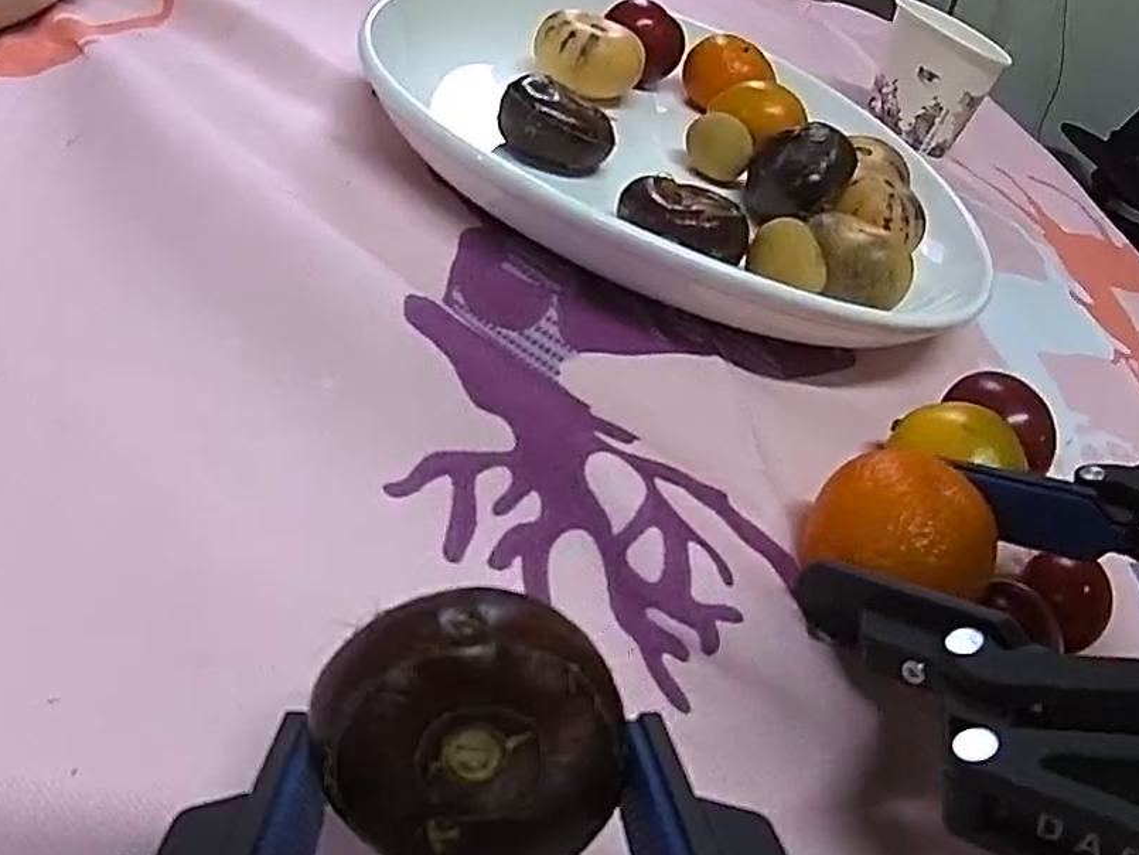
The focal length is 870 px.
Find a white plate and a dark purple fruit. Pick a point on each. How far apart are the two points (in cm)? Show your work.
White plate: at (440, 50), depth ≈ 31.2 cm
Dark purple fruit: at (464, 721), depth ≈ 10.3 cm
Offset across the image ≈ 20.9 cm
Depth offset = 31.2 − 10.3 = 20.9 cm
Total distance = √(offset across the image² + depth offset²) = √(20.9² + 20.9²) = 29.6 cm
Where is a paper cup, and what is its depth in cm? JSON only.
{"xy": [944, 68], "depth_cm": 36.2}
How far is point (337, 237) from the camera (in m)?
0.227
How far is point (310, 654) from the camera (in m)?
0.157
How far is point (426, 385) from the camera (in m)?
0.198
